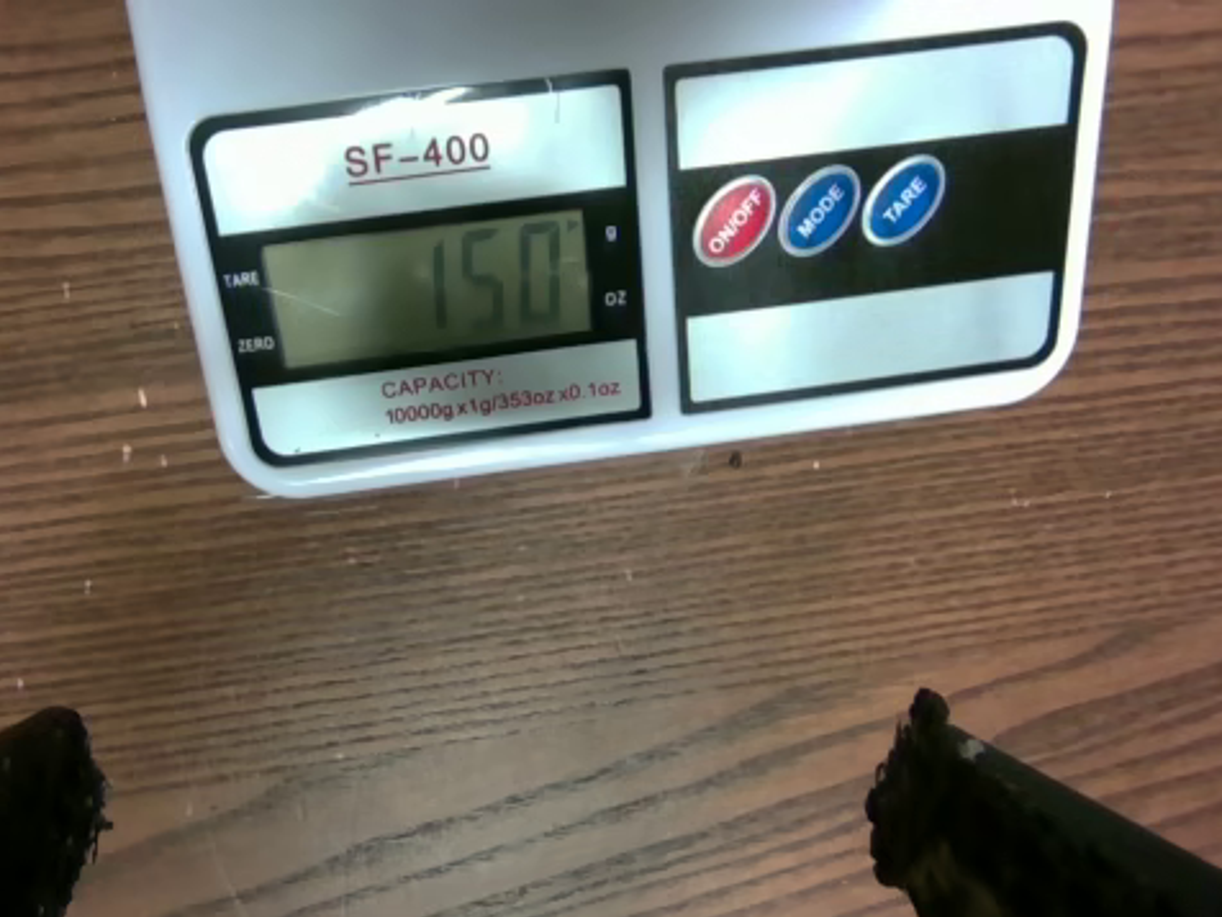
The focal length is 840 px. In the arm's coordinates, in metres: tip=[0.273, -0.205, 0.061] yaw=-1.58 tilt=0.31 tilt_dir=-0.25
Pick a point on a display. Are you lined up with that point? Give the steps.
Display: pixel (447, 286)
Going straight down, the gripper lands at: (475, 582)
Offset right in the image: about -0.006 m
Offset up in the image: about 0.055 m
Image right, in the arm's axes = (cos(yaw), sin(yaw)) = (cos(-1.58), sin(-1.58)) = (-0.009, -1.000)
Image up, in the arm's axes = (-sin(yaw), cos(yaw)) = (1.000, -0.009)
Move = offset right * image right + offset up * image up = -0.006 * (-0.009, -1.000) + 0.055 * (1.000, -0.009) = (0.055, 0.006) m
New position = tip + move = (0.273, -0.205) + (0.055, 0.006) = (0.328, -0.199) m
Length of the move = sqrt(0.055^2 + 0.006^2) = 0.055 m
Lined up (within 0.02 m)? 0.055 >= 0.02, so no
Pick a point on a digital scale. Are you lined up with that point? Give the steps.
Digital scale: pixel (586, 229)
Going straight down, the gripper lands at: (475, 582)
Offset right in the image: about 0.016 m
Offset up in the image: about 0.064 m
Image right, in the arm's axes = (cos(yaw), sin(yaw)) = (cos(-1.58), sin(-1.58)) = (-0.009, -1.000)
Image up, in the arm's axes = (-sin(yaw), cos(yaw)) = (1.000, -0.009)
Move = offset right * image right + offset up * image up = 0.016 * (-0.009, -1.000) + 0.064 * (1.000, -0.009) = (0.064, -0.017) m
New position = tip + move = (0.273, -0.205) + (0.064, -0.017) = (0.337, -0.222) m
Length of the move = sqrt(0.064^2 + (-0.017)^2) = 0.066 m
Lined up (within 0.02 m)? 0.066 >= 0.02, so no
